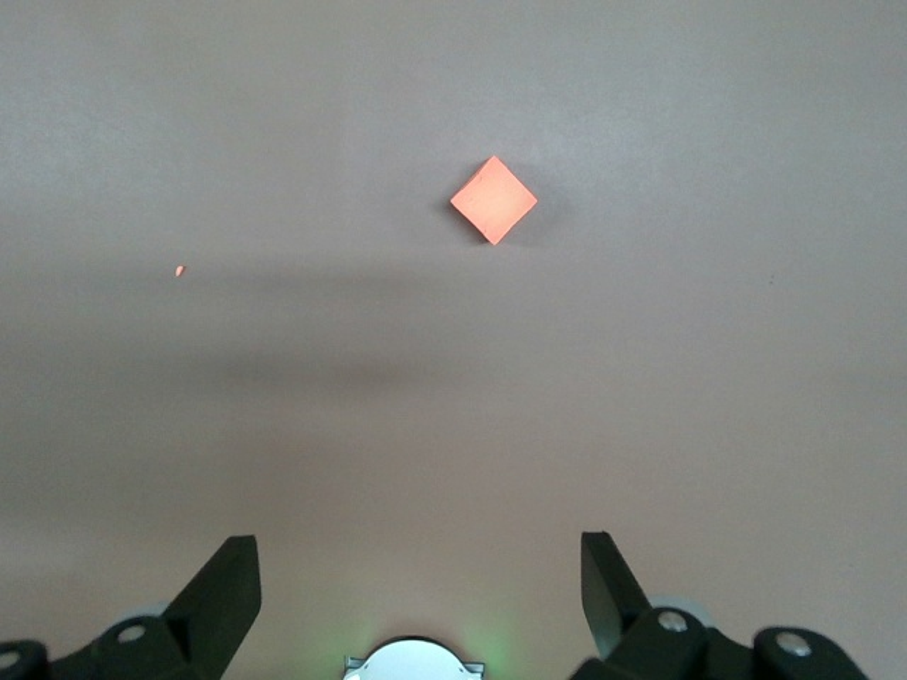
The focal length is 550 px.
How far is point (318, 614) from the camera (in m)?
0.713
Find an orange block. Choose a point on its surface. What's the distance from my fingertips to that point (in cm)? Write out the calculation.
Where the fingertips would meet: at (420, 541), depth ≈ 16.4 cm
Orange block: at (492, 199), depth ≈ 52.3 cm
Forward = object depth - fingertip depth = 52.3 - 16.4 = 35.9 cm
Right of the fingertips ≈ 4.5 cm
Down from the fingertips ≈ -19.6 cm
Distance = √(forward² + right² + down²) = √(35.9² + 4.5² + (-19.6)²) = 41.1 cm
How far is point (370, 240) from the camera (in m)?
0.593
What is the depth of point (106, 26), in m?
0.545
